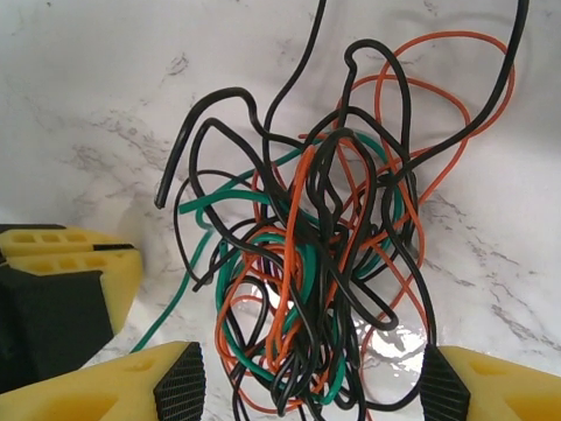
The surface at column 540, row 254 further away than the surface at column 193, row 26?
no

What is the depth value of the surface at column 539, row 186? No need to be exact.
roughly 16 cm

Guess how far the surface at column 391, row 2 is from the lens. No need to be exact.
roughly 17 cm

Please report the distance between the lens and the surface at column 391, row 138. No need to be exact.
roughly 17 cm

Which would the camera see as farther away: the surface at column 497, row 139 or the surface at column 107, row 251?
the surface at column 107, row 251

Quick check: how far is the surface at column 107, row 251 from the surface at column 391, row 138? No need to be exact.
roughly 15 cm

